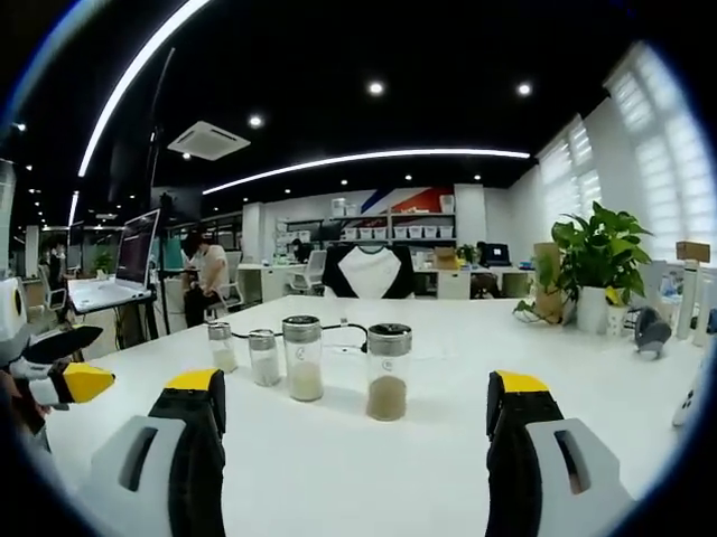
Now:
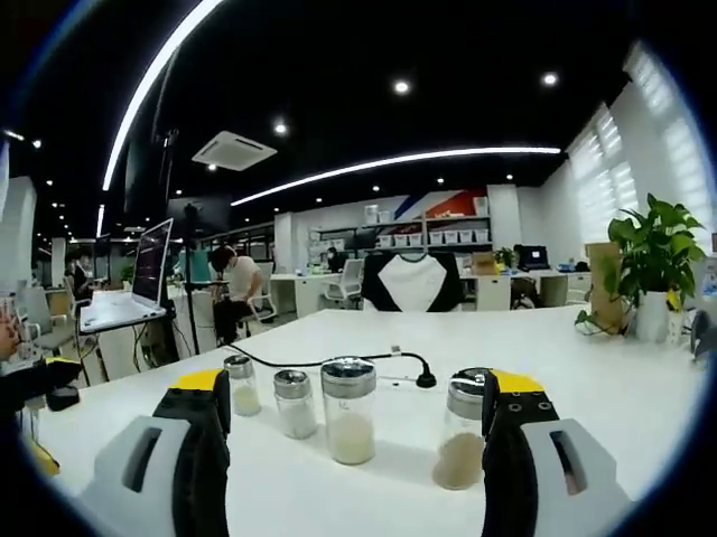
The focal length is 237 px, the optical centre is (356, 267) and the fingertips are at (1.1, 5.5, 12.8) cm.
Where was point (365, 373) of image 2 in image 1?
[314, 323]
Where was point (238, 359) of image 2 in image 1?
[216, 325]
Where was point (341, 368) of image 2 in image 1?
[296, 321]
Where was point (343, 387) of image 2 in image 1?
[297, 333]
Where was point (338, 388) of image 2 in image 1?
[293, 334]
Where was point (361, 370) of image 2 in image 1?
[310, 321]
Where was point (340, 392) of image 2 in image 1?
[294, 336]
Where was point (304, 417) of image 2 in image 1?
[270, 368]
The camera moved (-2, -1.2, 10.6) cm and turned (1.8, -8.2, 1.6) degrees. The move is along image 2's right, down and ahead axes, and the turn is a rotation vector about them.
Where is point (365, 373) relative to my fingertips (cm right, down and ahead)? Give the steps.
Match in image 1: (314, 323)
Lens distortion: too large to triangulate
Estimated depth ~ 19.6 cm
Right of the camera ~ 0.8 cm
Down from the camera ~ 9.5 cm
From the fingertips = (right, down, depth) - fingertips = (0.8, 9.5, 19.6) - (1.1, 5.5, 12.8) = (-0.3, 4.0, 6.8) cm
Between the fingers? no
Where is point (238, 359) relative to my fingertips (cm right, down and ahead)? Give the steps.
Match in image 1: (216, 325)
Lens distortion: too large to triangulate
Estimated depth ~ 29.4 cm
Right of the camera ~ -17.2 cm
Down from the camera ~ 13.4 cm
From the fingertips = (right, down, depth) - fingertips = (-17.2, 13.4, 29.4) - (1.1, 5.5, 12.8) = (-18.3, 7.9, 16.6) cm
Between the fingers? no
